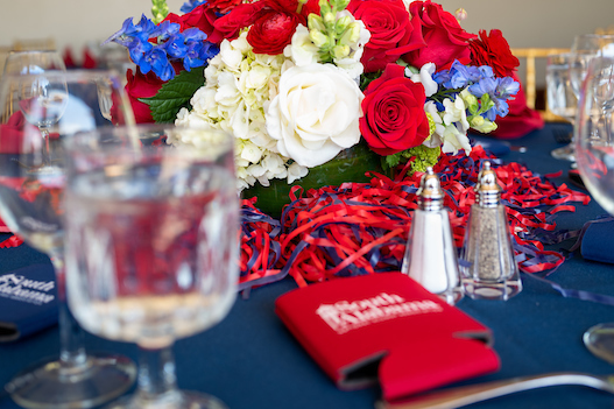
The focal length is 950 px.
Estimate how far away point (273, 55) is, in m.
0.83
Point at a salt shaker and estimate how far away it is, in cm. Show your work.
Pixel: (488, 245)
Edge pixels: (485, 162), (492, 298)
Apparent size = sqrt((492 - 485)^2 + (298 - 162)^2) = 136 px
True size: about 10.5 cm
Depth = focal length * true size / apparent size = 950 * 10.5 / 136 = 73.3 cm
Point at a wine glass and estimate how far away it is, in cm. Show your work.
Pixel: (560, 97)
Edge pixels: (556, 54), (566, 159)
Apparent size = sqrt((566 - 556)^2 + (159 - 54)^2) = 105 px
True size: about 14.2 cm
Depth = focal length * true size / apparent size = 950 * 14.2 / 105 = 128.5 cm
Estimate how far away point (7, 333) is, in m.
0.67
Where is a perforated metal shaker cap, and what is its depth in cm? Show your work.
Pixel: (487, 187)
Edge pixels: (486, 161), (488, 206)
Apparent size = sqrt((488 - 486)^2 + (206 - 161)^2) = 45 px
True size: about 3.5 cm
Depth = focal length * true size / apparent size = 950 * 3.5 / 45 = 73.9 cm
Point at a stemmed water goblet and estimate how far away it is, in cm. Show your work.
Pixel: (583, 60)
Edge pixels: (597, 34), (597, 134)
Apparent size = 134 - 34 = 100 px
True size: about 13.7 cm
Depth = focal length * true size / apparent size = 950 * 13.7 / 100 = 130.2 cm
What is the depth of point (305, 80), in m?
0.80
